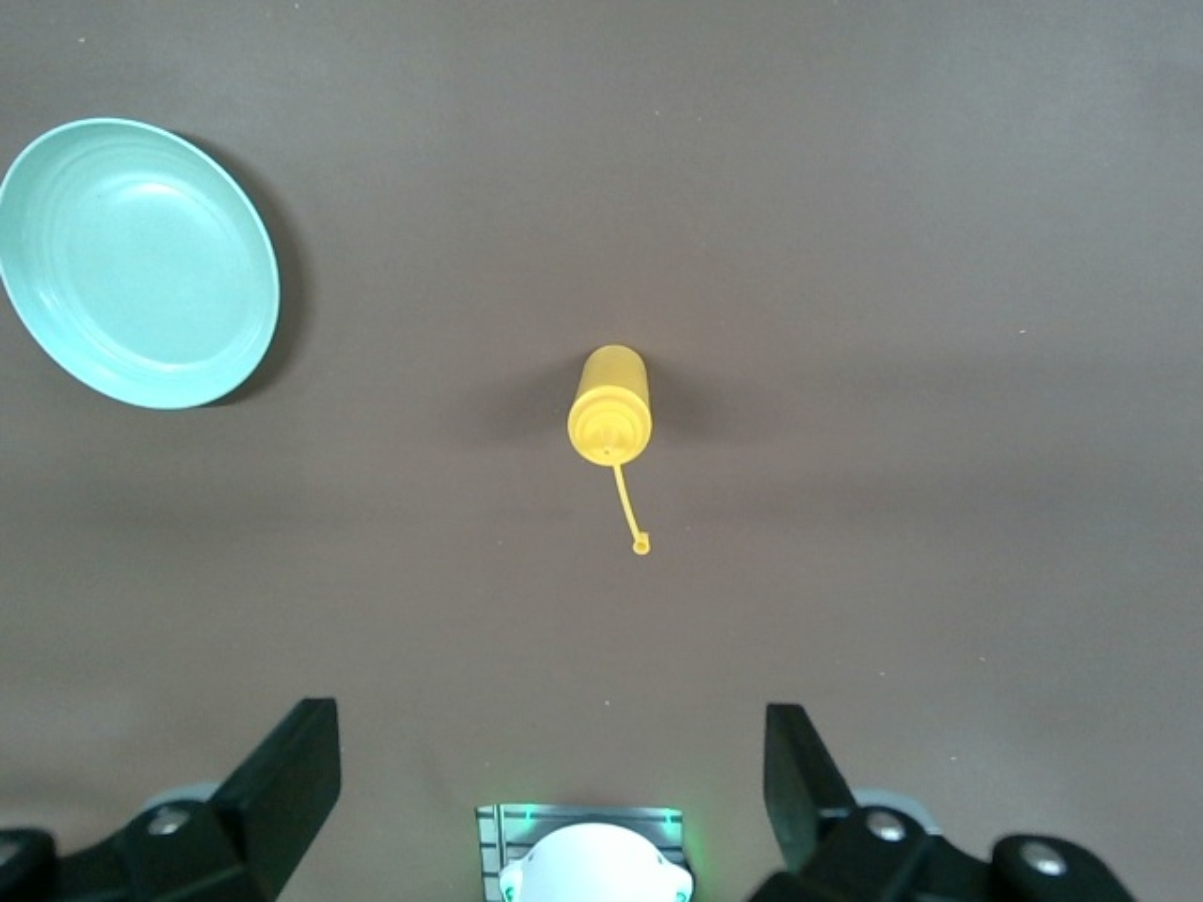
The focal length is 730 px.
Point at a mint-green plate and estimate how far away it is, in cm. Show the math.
Location: (140, 273)
Opposite edges: (140, 123), (140, 404)
Size in pixels = 404 - 123 = 281 px
True size ≈ 19.8 cm
Depth = focal length × true size / size in pixels = 730 × 19.8 / 281 = 51.4 cm
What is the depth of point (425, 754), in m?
0.676
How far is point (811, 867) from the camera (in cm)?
9.5
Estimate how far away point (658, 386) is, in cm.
54.7
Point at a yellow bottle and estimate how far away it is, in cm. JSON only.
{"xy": [611, 408], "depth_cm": 40.6}
